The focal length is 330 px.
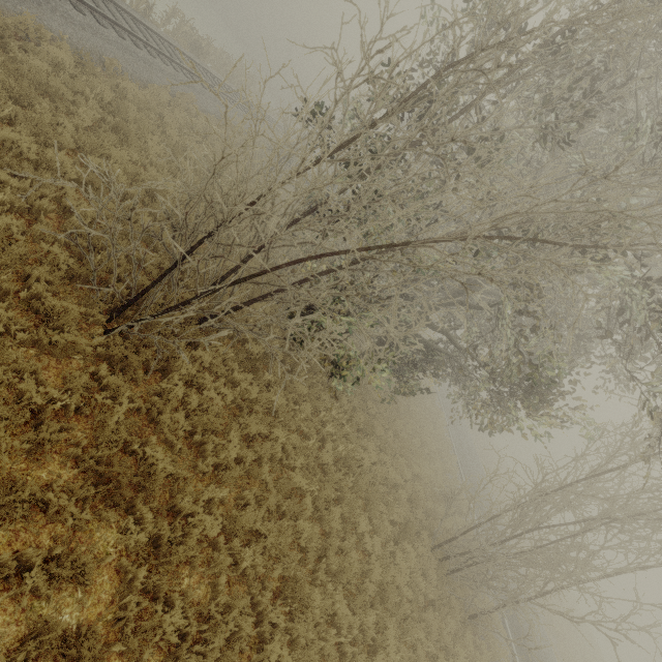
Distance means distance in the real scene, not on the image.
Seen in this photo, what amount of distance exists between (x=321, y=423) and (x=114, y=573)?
21.9ft

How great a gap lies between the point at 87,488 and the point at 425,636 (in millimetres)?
10055

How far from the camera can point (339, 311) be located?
893cm

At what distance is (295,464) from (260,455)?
1058 mm

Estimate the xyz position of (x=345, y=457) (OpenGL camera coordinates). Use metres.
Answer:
(0.48, -4.06, -10.59)

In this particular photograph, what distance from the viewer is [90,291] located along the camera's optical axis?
6.04 metres

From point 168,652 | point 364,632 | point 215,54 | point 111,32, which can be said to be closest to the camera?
point 168,652

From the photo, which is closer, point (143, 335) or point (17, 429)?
point (17, 429)

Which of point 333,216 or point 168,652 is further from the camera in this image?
point 333,216

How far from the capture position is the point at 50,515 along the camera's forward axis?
4059mm

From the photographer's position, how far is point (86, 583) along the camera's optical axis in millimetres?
4016

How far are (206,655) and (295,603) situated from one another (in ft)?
6.38

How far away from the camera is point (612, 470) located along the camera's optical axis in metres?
9.29

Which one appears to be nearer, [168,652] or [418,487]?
[168,652]

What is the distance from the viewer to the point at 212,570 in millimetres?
5379

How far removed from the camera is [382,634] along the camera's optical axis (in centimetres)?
783

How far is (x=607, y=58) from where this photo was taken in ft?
22.5

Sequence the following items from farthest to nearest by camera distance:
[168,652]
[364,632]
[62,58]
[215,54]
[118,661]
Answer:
[215,54] → [62,58] → [364,632] → [168,652] → [118,661]

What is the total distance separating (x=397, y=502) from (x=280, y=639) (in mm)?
7010

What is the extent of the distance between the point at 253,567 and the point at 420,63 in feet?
39.1

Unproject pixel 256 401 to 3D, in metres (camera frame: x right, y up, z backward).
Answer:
(-1.89, -1.79, -8.36)
